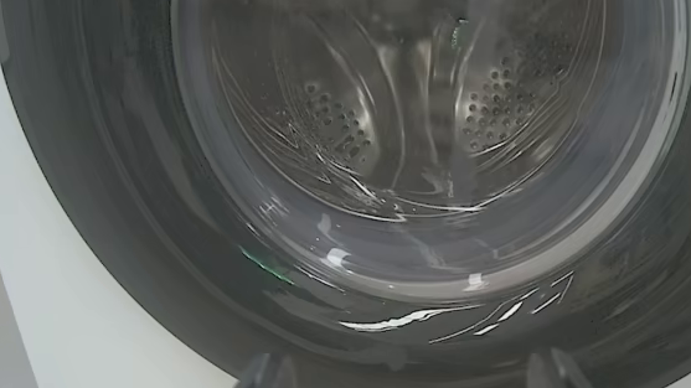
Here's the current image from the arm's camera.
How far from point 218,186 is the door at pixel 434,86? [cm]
16.7 centimetres
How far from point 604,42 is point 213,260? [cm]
29.8 centimetres
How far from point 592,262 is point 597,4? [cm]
16.9 centimetres
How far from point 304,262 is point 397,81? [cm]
14.9 centimetres
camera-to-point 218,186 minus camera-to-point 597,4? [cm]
6.3 centimetres
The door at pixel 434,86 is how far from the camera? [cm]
43.4 centimetres
